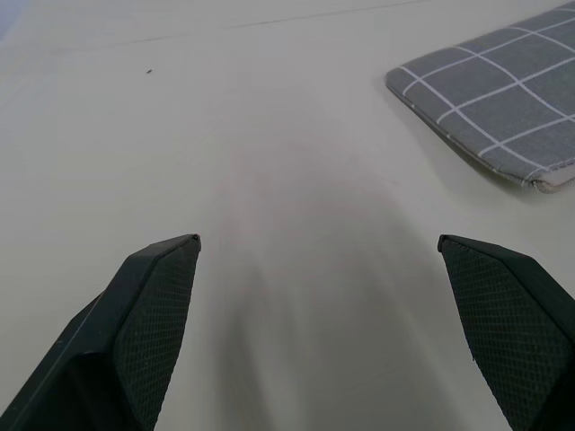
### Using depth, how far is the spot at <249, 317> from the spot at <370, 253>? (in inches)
2.1

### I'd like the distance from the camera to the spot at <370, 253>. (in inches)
5.7

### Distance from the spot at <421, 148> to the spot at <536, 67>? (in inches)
3.6

